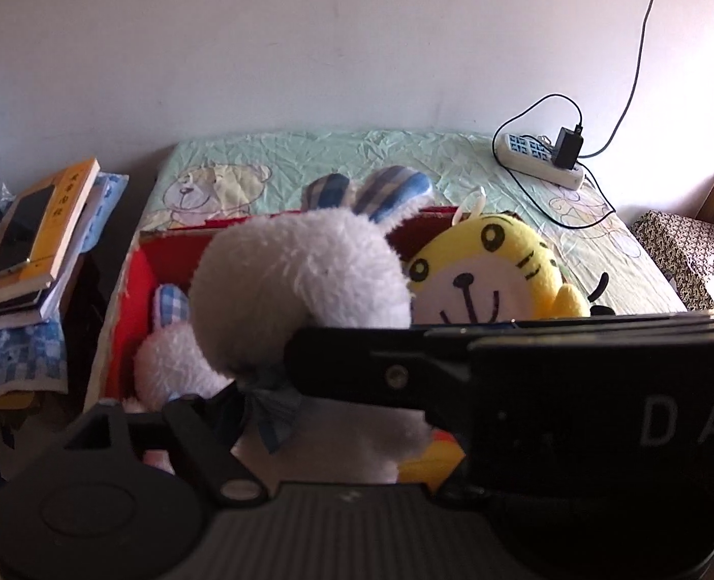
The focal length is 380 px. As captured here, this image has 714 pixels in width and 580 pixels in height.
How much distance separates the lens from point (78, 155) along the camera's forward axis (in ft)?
1.745

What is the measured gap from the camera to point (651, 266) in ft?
1.557

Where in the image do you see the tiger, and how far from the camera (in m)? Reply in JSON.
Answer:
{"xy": [485, 265], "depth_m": 0.219}

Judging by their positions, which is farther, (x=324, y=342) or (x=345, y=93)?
(x=345, y=93)

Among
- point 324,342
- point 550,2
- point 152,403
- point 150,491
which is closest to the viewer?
point 150,491

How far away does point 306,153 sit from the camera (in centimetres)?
56.3

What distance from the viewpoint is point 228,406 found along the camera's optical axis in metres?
0.112

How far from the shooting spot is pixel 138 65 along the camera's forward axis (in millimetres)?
456

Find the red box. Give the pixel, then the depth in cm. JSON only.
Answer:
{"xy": [136, 275], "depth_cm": 21.5}

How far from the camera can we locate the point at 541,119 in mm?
675

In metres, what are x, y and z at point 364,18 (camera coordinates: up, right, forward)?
(0.431, 0.013, 0.488)

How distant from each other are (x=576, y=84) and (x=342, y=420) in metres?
0.835

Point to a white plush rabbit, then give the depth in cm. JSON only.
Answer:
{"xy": [302, 285], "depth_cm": 9.9}

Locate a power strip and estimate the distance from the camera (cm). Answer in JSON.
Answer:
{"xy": [538, 158], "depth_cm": 58.5}

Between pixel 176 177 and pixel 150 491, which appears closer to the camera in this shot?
pixel 150 491

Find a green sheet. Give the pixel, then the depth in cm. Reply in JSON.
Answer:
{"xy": [342, 158], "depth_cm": 56.5}

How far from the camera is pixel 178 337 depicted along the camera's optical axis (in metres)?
0.185

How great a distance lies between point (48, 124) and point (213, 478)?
0.746 meters

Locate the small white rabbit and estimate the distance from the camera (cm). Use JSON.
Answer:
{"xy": [169, 356], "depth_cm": 17.7}

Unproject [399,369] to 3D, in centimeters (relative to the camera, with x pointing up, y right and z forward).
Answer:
(-1.7, 0.9, 7.9)

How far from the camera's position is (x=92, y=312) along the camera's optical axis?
1.819 ft

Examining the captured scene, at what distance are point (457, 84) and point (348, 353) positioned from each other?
26.40 inches

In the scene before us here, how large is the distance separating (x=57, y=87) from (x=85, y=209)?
25.7 centimetres
